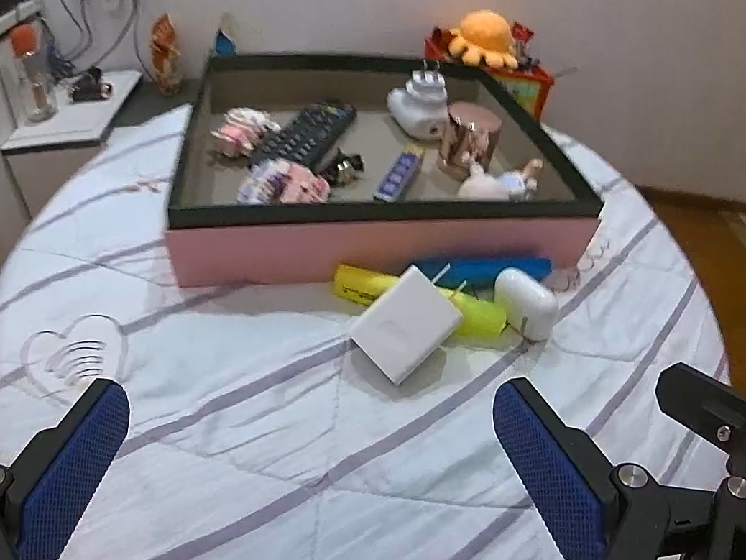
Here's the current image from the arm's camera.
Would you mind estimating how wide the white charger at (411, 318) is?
It measures about 5.0 cm.
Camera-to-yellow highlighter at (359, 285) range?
Around 25.4 cm.
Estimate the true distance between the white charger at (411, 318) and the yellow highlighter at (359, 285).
Around 4.3 cm, point to point.
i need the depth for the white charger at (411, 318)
Estimated at 22.2 cm.
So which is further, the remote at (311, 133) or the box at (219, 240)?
Farther: the remote
